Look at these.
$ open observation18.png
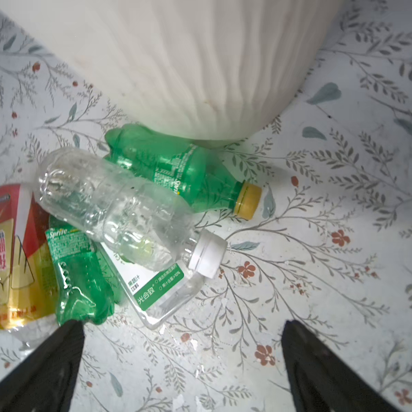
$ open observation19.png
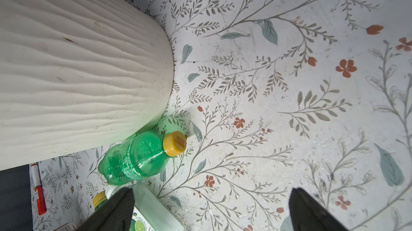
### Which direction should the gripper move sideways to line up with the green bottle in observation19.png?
Left

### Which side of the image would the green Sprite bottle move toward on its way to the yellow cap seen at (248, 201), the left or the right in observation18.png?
Right

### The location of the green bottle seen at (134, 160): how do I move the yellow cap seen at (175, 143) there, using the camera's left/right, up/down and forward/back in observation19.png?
58 millimetres to the left, 24 millimetres down, 8 millimetres forward

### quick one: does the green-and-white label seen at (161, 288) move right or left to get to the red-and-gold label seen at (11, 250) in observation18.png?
Left

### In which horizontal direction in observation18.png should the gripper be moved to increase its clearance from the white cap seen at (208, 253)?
Left

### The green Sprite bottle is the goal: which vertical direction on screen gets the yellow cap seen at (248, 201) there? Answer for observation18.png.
Down

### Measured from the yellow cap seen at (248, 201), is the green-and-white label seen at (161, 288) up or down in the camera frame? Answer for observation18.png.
Down

